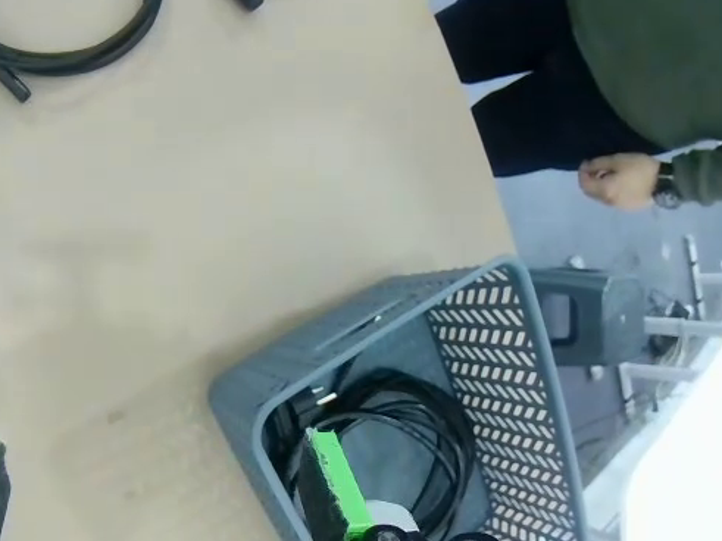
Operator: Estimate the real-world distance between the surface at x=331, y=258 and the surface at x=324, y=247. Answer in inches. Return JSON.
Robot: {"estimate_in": 0.4}
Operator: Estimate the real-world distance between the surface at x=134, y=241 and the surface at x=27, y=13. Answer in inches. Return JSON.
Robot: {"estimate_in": 9.5}
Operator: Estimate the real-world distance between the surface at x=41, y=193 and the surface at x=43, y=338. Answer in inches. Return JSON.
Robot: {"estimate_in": 4.5}
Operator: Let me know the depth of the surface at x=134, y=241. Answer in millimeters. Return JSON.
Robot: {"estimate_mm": 370}
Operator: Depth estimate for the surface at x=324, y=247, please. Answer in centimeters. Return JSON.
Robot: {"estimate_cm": 38.2}
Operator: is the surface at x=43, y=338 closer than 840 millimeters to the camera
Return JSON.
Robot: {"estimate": true}
